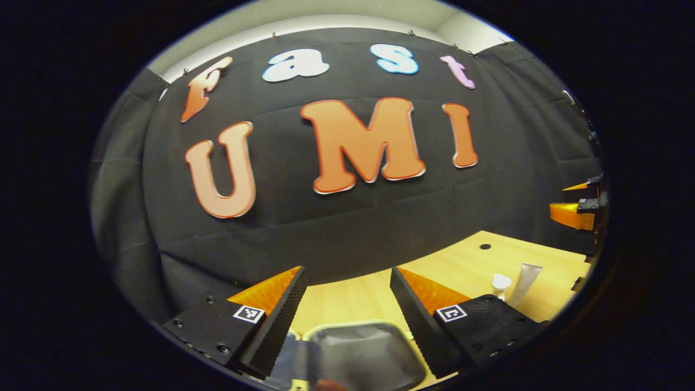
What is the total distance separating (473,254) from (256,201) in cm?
85.5

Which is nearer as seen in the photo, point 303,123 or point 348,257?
point 303,123

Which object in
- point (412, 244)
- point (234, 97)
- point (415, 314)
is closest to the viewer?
point (415, 314)

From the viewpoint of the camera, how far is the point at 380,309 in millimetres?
419

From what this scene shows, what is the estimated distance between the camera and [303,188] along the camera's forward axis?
52.1cm

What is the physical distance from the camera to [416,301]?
8.1cm

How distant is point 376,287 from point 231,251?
1.826 feet

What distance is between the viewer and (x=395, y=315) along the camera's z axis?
0.376 m

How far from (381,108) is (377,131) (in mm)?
99

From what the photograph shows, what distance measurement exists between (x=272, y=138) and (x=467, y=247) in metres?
0.914

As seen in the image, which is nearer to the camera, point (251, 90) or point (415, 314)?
point (415, 314)

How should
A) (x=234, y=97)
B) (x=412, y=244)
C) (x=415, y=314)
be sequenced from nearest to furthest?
(x=415, y=314), (x=234, y=97), (x=412, y=244)

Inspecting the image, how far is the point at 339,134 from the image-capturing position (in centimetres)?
50.2

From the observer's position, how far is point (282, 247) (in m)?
0.551

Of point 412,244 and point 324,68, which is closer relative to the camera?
point 324,68

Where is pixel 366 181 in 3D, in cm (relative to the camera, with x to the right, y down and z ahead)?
(6.3, -6.1, 55.5)

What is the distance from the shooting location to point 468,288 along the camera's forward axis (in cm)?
37.0

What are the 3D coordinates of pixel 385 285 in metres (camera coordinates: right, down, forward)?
(0.139, 0.362, 0.547)

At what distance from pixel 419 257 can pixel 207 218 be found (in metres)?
0.883

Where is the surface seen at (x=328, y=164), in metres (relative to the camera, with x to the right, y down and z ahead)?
(-0.057, -0.115, 0.517)

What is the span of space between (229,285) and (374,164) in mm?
823

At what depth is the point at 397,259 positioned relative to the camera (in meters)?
0.658

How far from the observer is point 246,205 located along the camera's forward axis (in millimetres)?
492
